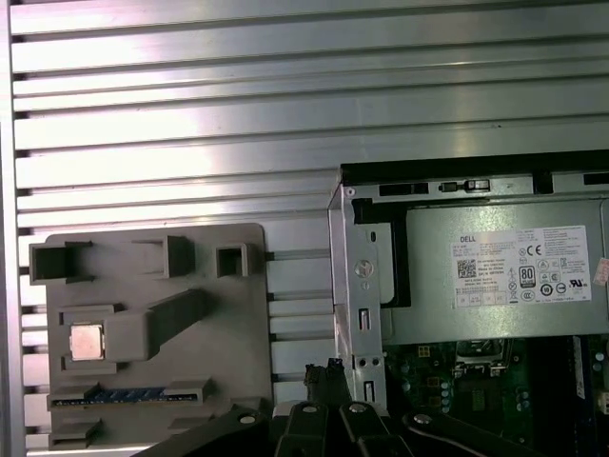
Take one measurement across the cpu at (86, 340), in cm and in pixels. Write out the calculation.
True size ≈ 3.3 cm
Edge pixels: (86, 325), (86, 360)
Apparent size = 360 − 325 = 35 px
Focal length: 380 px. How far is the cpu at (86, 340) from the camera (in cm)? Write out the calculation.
Distance = focal length × true size / apparent size = 380 × 3.3 / 35 = 35.8 cm
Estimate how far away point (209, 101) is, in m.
0.381
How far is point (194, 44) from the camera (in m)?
0.383
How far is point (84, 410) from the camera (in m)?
0.365
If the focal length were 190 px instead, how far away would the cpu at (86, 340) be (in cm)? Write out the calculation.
Distance = focal length × true size / apparent size = 190 × 3.3 / 35 = 17.9 cm
